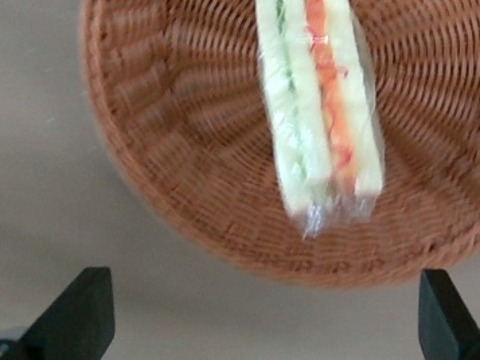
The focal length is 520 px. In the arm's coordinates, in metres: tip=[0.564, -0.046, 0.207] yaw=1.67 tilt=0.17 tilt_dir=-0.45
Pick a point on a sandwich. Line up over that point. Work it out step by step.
Sandwich: at (319, 82)
Where the gripper would land: (298, 165)
Gap right in the image ≈ 0.008 m
Gap up in the image ≈ 0.033 m
Image right, in the arm's axes = (cos(yaw), sin(yaw)) = (cos(1.67), sin(1.67)) = (-0.099, 0.995)
Image up, in the arm's axes = (-sin(yaw), cos(yaw)) = (-0.995, -0.099)
Move = gap right × image right + gap up × image up = 0.008 × (-0.099, 0.995) + 0.033 × (-0.995, -0.099) = (-0.034, 0.005) m
New position = tip + move = (0.564, -0.046) + (-0.034, 0.005) = (0.530, -0.041) m
Length of the move = √((-0.034)² + 0.005²) = 0.034 m
Lined up before the move (within 0.02 m)? 0.034 ≥ 0.02, so no
